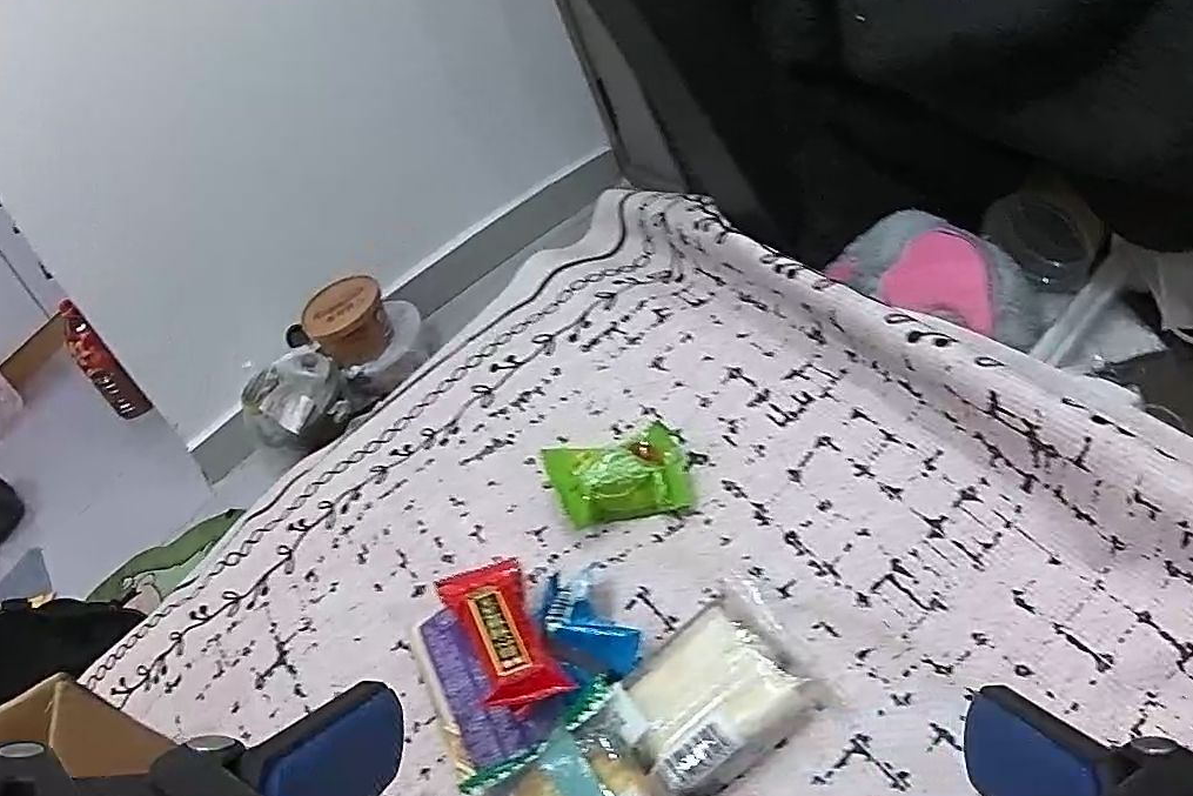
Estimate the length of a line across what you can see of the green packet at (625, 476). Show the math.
Actual span ≈ 5.7 cm
Edge pixels: (556, 494), (686, 461)
Span in pixels = √((686 − 556)² + (494 − 461)²) = 134 px
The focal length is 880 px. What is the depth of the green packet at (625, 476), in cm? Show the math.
Depth = focal length × actual span ÷ span in pixels = 880 × 5.7 ÷ 134 = 37.4 cm
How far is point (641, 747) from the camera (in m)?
0.28
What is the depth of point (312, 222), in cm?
127.1
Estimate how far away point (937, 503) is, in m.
0.33
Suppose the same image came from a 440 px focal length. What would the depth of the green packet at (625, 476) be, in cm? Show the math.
Depth = focal length × actual span ÷ span in pixels = 440 × 5.7 ÷ 134 = 18.7 cm
